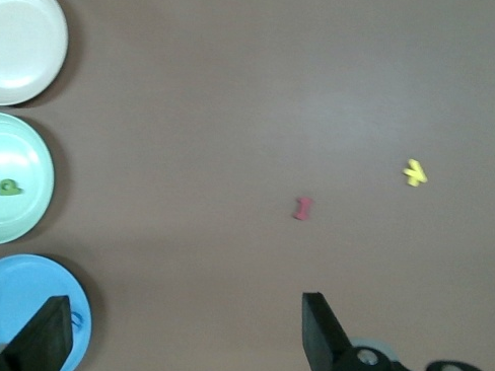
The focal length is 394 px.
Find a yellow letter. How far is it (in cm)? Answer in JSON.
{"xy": [413, 173], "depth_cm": 56.3}
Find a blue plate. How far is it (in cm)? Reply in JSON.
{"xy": [18, 309], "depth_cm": 59.7}
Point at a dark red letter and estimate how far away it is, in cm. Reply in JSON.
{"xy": [302, 207], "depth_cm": 57.1}
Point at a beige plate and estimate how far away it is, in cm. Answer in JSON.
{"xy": [4, 41], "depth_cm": 61.1}
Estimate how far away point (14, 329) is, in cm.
59.6
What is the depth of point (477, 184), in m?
0.561
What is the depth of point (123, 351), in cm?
58.6
